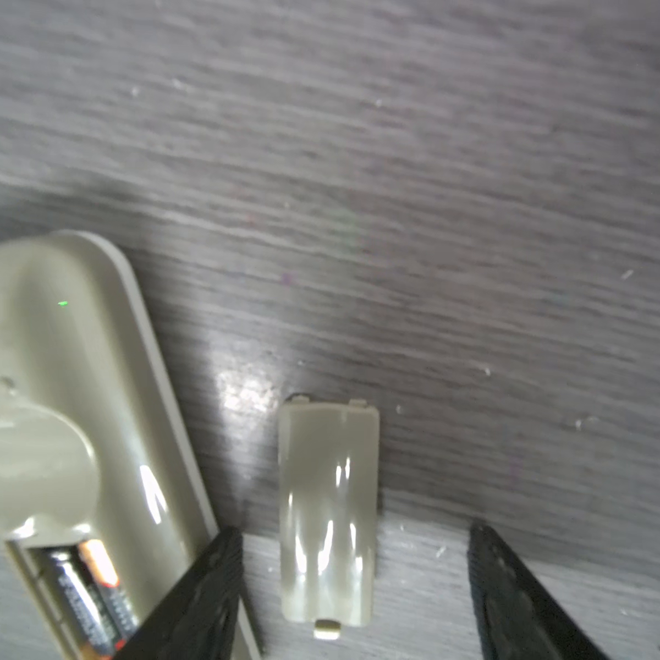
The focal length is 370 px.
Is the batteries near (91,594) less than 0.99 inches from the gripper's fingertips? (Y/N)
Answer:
N
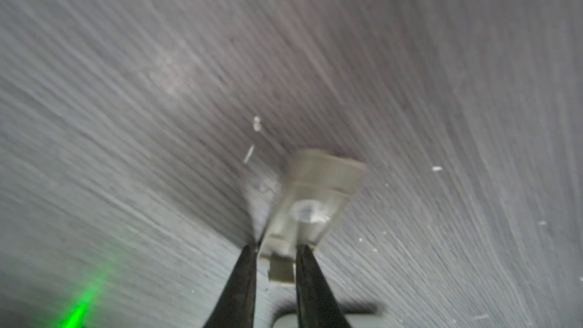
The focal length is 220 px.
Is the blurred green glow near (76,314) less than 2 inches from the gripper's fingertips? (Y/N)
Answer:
N
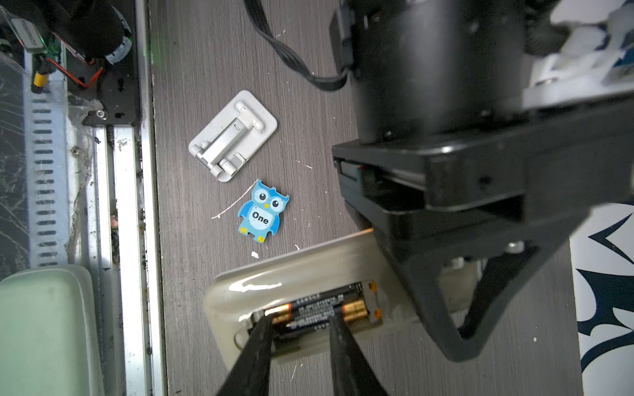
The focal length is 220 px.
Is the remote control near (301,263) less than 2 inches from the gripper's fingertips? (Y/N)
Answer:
Y
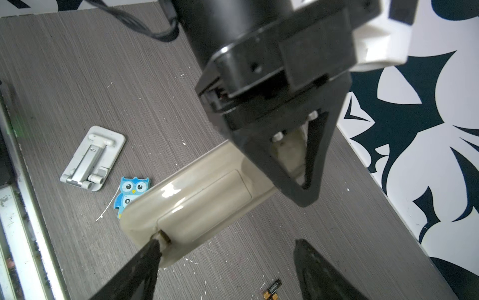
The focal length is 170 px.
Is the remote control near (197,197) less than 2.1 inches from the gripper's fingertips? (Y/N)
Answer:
Y
